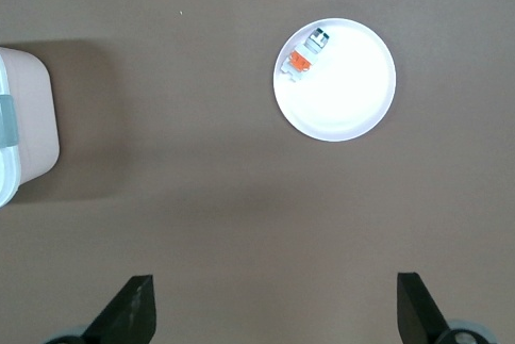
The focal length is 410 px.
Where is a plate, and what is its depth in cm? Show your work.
Pixel: (342, 97)
Opposite edges: (334, 18), (334, 141)
Size in the image = 141 - 18 = 123 px
Actual size ≈ 18.5 cm
Depth = focal length * actual size / size in the image = 410 * 18.5 / 123 = 61.7 cm
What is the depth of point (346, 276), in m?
0.679
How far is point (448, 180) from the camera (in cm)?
65.4
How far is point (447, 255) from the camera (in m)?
0.669
